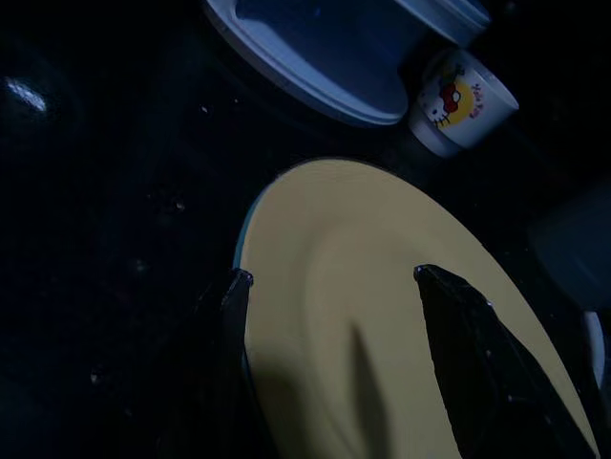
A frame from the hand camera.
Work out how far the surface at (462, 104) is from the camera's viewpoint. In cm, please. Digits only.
37.1

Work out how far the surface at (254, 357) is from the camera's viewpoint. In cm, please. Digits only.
12.5

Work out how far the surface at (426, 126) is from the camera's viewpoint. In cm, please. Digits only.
40.4

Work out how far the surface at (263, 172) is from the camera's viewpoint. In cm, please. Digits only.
23.4

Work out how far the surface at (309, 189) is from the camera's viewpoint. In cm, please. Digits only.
20.8

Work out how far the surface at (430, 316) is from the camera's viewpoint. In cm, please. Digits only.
10.1

